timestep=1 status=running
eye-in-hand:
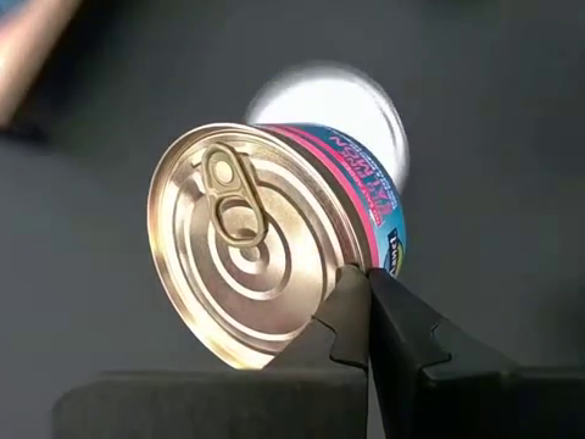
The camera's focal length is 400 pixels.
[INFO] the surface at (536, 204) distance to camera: 22.0 centimetres
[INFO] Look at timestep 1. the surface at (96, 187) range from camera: 25.9 centimetres
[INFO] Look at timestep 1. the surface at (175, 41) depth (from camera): 26.5 centimetres
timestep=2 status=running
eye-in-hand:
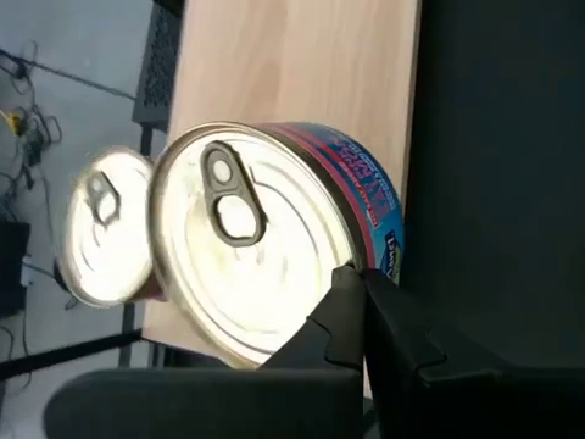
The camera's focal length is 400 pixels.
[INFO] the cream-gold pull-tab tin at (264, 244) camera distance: 11.5 centimetres
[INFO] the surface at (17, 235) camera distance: 201.5 centimetres
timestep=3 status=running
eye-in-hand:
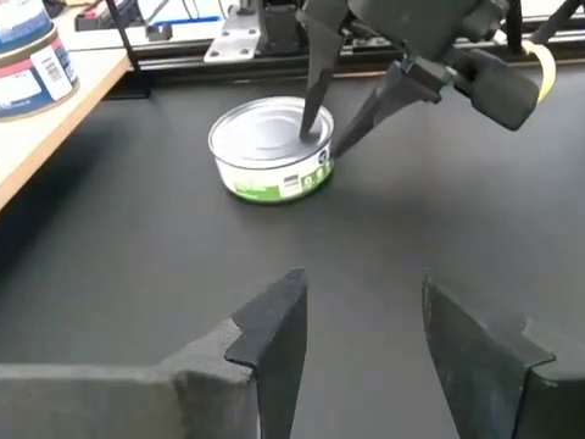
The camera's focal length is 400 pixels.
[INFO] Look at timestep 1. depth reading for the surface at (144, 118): 26.1 centimetres
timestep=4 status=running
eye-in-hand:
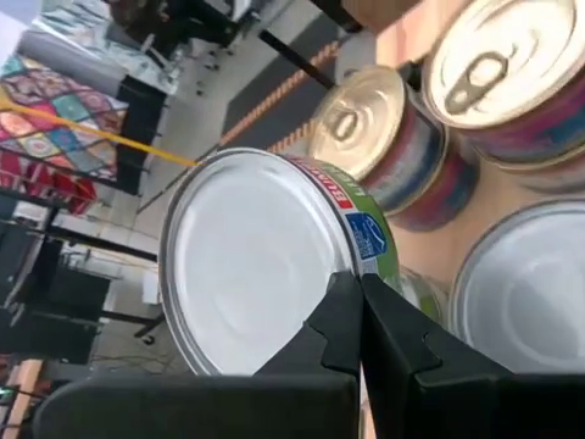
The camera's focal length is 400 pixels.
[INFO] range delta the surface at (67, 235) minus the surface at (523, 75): 240.9 centimetres
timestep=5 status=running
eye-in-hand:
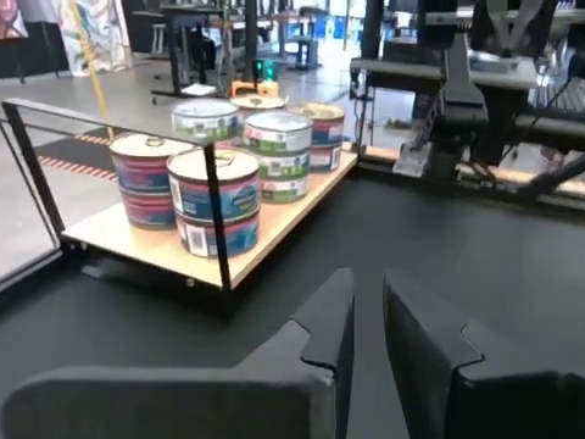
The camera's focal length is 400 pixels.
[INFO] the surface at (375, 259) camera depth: 48.1 centimetres
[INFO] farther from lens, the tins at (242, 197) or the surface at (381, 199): The surface at (381, 199)
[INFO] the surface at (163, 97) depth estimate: 432.1 centimetres
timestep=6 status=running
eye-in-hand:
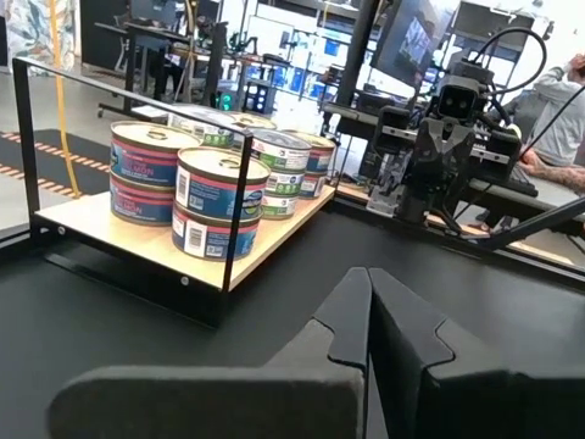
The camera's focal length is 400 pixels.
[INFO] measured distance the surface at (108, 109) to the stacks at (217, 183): 433.5 centimetres
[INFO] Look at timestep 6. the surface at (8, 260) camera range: 37.5 centimetres
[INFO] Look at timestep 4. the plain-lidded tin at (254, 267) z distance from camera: 13.7 centimetres
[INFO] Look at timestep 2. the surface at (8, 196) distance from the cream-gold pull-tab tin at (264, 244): 251.5 centimetres
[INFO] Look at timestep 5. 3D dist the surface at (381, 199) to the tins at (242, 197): 32.1 centimetres
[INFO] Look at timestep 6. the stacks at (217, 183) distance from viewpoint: 35.0 centimetres
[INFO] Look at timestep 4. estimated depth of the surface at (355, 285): 9.2 centimetres
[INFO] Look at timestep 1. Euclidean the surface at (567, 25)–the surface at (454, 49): 7.2 centimetres
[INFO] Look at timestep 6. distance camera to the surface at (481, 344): 6.3 centimetres
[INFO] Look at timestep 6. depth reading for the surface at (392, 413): 7.6 centimetres
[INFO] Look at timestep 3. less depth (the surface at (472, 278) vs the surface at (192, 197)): The surface at (472, 278)
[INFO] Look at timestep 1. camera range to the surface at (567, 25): 23.1 centimetres
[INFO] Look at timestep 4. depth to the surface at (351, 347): 6.4 centimetres
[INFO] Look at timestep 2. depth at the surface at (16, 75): 227.8 centimetres
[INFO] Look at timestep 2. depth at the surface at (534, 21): 23.3 centimetres
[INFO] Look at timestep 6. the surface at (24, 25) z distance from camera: 489.2 centimetres
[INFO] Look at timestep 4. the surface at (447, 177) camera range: 22.4 centimetres
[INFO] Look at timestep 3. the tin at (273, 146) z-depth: 25.9 centimetres
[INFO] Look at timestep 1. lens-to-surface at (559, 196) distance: 21.9 centimetres
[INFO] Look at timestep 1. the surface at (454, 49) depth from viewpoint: 23.9 centimetres
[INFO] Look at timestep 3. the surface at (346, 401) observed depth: 17.2 centimetres
